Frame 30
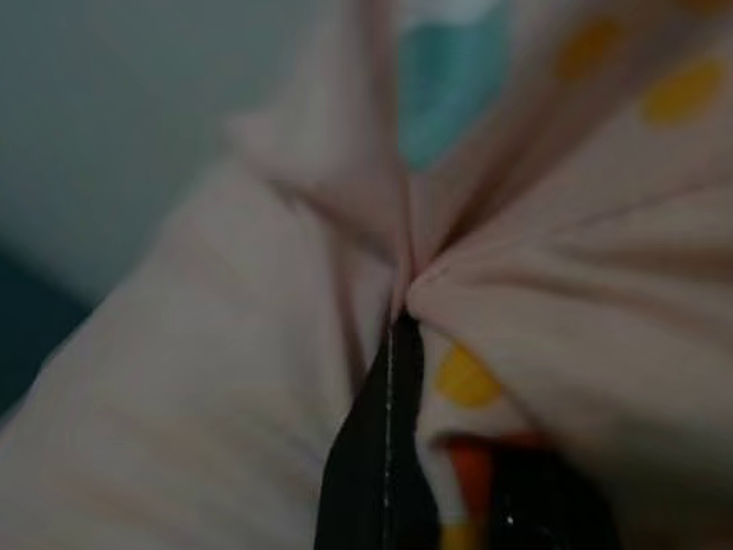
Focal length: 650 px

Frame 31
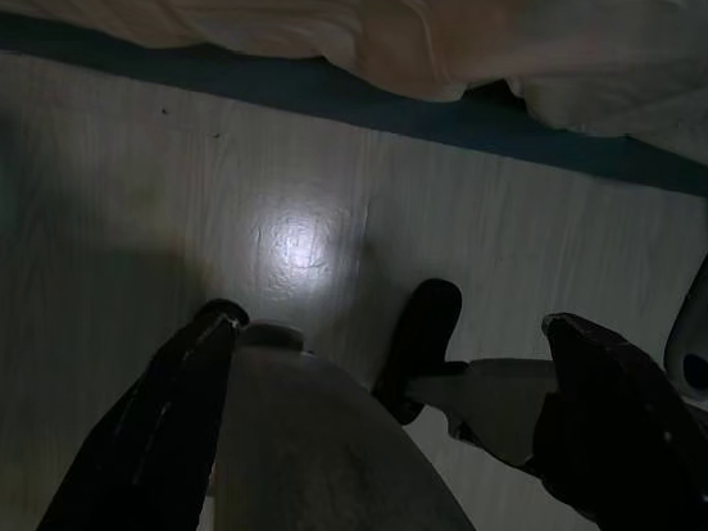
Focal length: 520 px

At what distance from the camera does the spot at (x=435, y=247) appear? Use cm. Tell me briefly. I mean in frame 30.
Looking through the camera, the spot at (x=435, y=247) is about 9.2 centimeters away.
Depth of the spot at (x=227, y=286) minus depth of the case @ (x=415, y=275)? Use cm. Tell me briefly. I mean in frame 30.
How much farther the spot at (x=227, y=286) is than the case @ (x=415, y=275) from the camera: 2.8 centimeters.
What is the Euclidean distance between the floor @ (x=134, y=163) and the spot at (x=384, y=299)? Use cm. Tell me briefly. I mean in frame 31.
The 3D distance between the floor @ (x=134, y=163) and the spot at (x=384, y=299) comes to 32.3 centimeters.
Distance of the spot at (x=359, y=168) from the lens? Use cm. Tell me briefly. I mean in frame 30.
In camera coordinates, the spot at (x=359, y=168) has a depth of 10.3 centimeters.
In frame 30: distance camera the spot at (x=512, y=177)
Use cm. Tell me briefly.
The spot at (x=512, y=177) is at a depth of 8.2 centimeters.
